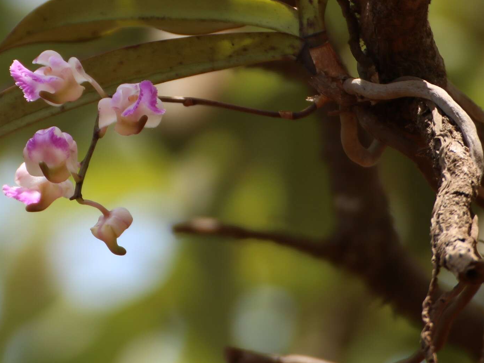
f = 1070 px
distance camera to the orchid flower bud at [52, 79] (centimetres) ... 22.5
camera distance difference the green orchid leaf at [109, 76] vs point [462, 227] (centimetres) ... 4.7
range to the curved white root at [423, 93] (centimetres) ... 22.6
depth reading for the flower stem at [248, 109] (centimetres) ... 23.2
